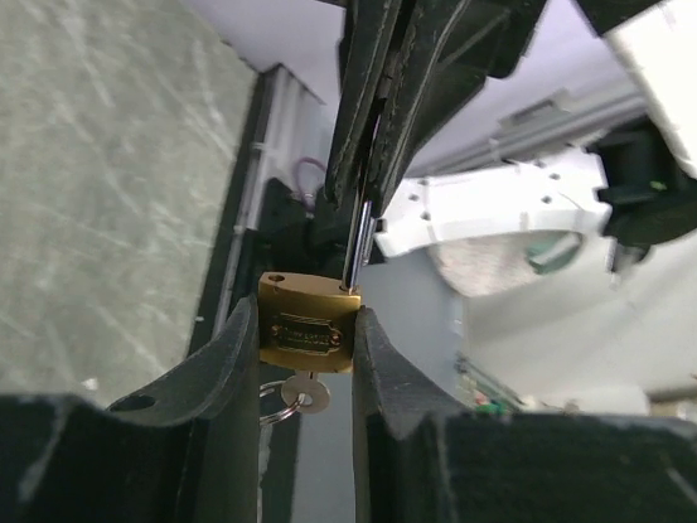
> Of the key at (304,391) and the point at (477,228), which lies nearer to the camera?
The key at (304,391).
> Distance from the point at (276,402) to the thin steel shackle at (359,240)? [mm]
~385 mm.
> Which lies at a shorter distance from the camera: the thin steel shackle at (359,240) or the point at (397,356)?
The point at (397,356).
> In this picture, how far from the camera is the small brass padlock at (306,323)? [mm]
~141 mm.
